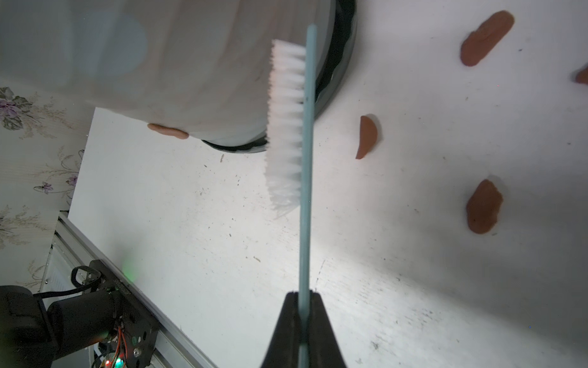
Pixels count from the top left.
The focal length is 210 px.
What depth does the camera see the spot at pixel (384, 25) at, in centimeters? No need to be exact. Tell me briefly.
Seen from the camera, the spot at pixel (384, 25) lies at a depth of 18 centimeters.
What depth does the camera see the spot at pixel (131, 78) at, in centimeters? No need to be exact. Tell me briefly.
Seen from the camera, the spot at pixel (131, 78) lies at a depth of 11 centimeters.
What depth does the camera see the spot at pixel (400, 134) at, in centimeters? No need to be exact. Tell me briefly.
Seen from the camera, the spot at pixel (400, 134) lies at a depth of 17 centimeters.
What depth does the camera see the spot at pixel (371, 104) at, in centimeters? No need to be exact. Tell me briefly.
Seen from the camera, the spot at pixel (371, 104) lies at a depth of 18 centimeters.
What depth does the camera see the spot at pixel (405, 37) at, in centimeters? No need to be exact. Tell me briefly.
Seen from the camera, the spot at pixel (405, 37) lies at a depth of 17 centimeters.
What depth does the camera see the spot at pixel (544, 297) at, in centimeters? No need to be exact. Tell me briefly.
Seen from the camera, the spot at pixel (544, 297) lies at a depth of 12 centimeters.
